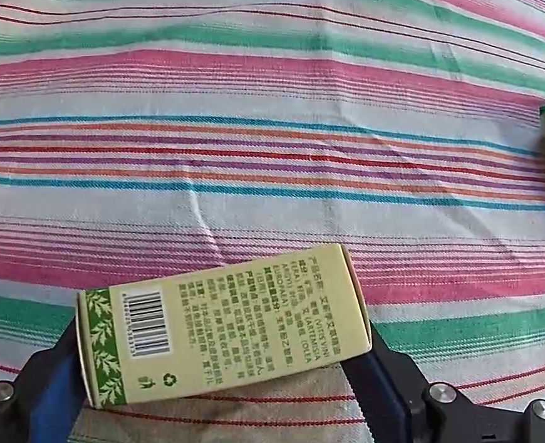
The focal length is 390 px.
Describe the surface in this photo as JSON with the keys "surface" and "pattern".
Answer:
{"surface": "cloth", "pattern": "multicoloured stripes"}
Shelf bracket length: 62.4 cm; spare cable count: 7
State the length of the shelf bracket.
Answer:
The shelf bracket is 62.4 cm long.
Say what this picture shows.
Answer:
A gripper's dark jaws are on either side of a pale yellow-green carton with a barcode and printed text, lying on a striped cloth.
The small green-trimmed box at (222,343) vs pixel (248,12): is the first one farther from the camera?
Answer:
No.
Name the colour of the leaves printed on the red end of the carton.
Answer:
The end is green; the leaves are pale.
